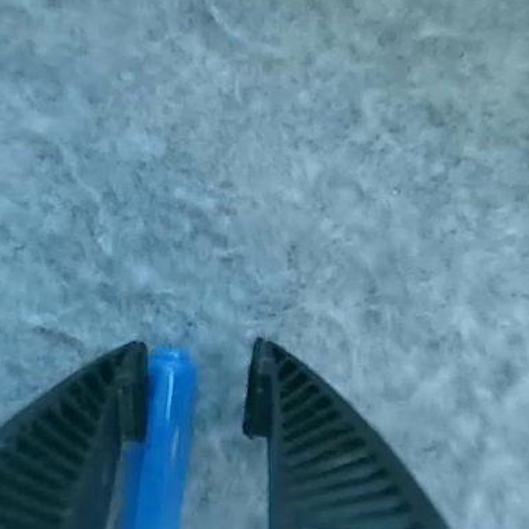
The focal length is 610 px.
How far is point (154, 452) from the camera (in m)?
0.123
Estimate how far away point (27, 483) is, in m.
0.088
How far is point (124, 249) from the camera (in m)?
0.139
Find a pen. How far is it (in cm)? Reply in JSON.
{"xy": [158, 454], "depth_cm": 12.3}
